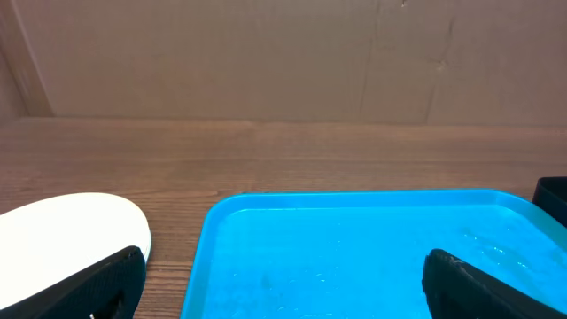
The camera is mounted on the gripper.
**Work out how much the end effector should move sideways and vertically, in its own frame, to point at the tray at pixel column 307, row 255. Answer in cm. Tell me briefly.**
The gripper should go 2.5 centimetres right and 15.0 centimetres down.

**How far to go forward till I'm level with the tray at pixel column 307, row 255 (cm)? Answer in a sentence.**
The forward offset of the tray from the gripper's fingertips along the gripper's axis is 15.6 centimetres.

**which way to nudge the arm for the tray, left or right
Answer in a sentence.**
Relative to the gripper, the tray is on the right.

